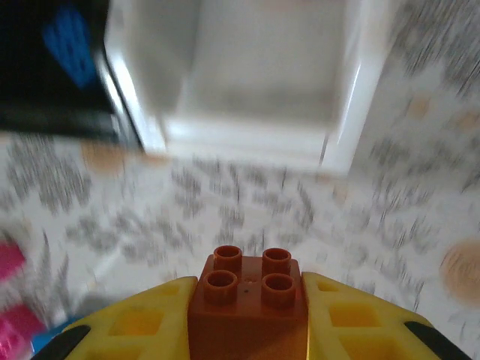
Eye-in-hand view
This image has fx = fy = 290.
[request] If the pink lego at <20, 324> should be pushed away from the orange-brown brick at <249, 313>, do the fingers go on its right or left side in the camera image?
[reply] Right
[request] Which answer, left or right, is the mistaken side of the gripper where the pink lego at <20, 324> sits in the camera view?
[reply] Right
